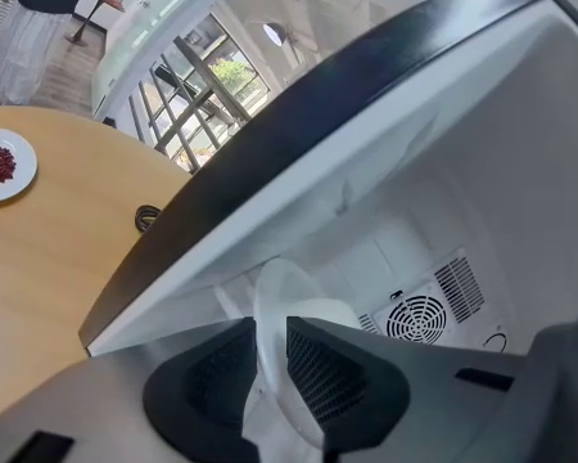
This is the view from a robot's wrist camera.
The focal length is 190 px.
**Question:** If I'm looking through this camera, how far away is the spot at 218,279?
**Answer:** I'd say 101 millimeters.

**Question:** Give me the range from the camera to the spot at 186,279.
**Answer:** That's 67 millimeters.

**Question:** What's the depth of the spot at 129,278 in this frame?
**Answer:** Around 76 millimeters.

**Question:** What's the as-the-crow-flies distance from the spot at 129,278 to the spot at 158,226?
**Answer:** Looks like 38 millimeters.

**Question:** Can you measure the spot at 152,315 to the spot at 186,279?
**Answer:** Looks like 50 millimeters.

